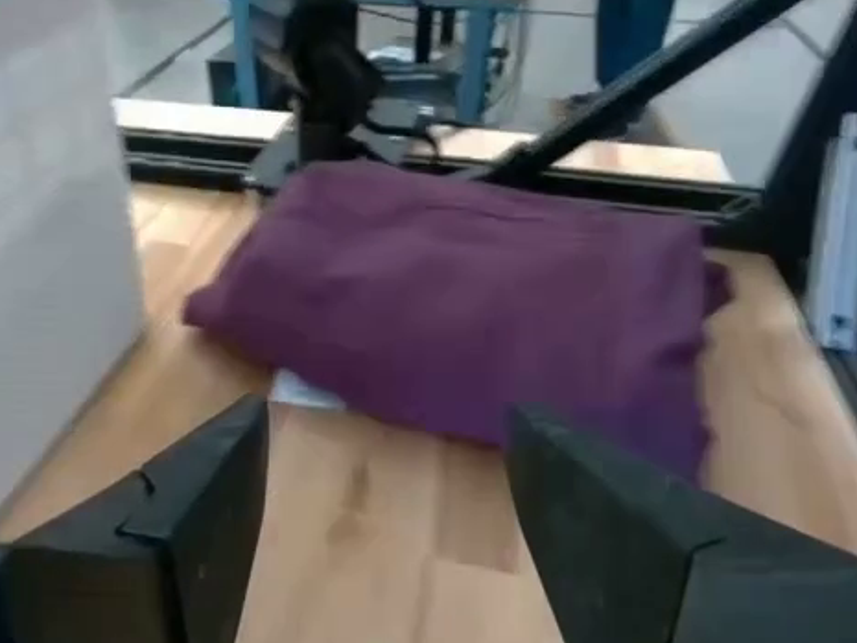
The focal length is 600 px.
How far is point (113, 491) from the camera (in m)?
0.069
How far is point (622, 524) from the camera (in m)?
0.070
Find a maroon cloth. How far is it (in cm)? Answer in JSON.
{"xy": [457, 299], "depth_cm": 33.9}
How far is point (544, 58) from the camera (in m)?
3.254
